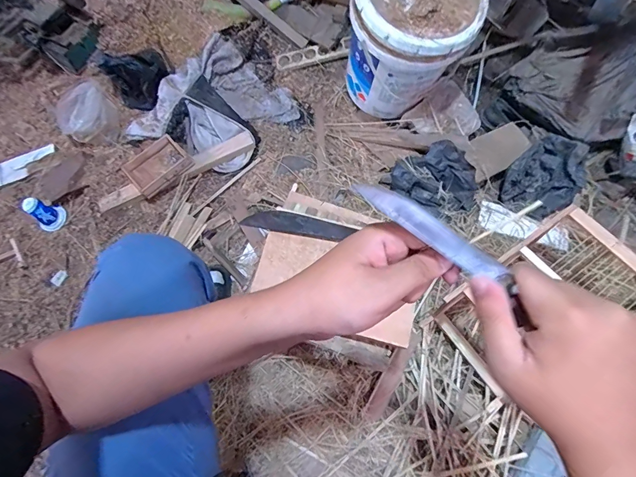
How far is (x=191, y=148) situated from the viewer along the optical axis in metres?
1.019

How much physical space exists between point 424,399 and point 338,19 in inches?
44.70

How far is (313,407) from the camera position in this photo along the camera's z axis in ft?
2.584

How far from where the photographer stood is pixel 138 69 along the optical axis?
0.958 m

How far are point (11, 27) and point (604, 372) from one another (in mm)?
1429

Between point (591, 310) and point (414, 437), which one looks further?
point (414, 437)

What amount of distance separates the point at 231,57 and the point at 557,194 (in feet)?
3.248

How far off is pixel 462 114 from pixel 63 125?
1.125m

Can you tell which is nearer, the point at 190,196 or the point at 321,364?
the point at 321,364

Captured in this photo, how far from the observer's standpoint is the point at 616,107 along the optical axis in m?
0.933

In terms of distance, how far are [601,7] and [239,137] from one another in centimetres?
125.1

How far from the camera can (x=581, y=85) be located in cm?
99.0

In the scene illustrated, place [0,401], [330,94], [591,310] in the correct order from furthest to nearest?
[330,94]
[0,401]
[591,310]

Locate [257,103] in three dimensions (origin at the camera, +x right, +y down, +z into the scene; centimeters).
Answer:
(-17.8, -39.7, 104.5)

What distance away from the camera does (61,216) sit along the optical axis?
3.160 feet

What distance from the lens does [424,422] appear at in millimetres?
761

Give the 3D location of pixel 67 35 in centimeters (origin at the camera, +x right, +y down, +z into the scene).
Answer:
(-71.3, -57.7, 101.0)

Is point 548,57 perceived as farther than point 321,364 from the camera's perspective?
Yes

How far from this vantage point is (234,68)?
106.4 centimetres

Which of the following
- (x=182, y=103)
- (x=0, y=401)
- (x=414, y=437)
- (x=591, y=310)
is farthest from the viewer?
(x=182, y=103)

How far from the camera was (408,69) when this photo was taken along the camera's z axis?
0.858 metres

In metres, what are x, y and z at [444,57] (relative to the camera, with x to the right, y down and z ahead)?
(0.285, -0.407, 0.800)

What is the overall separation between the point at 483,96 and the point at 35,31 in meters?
1.302
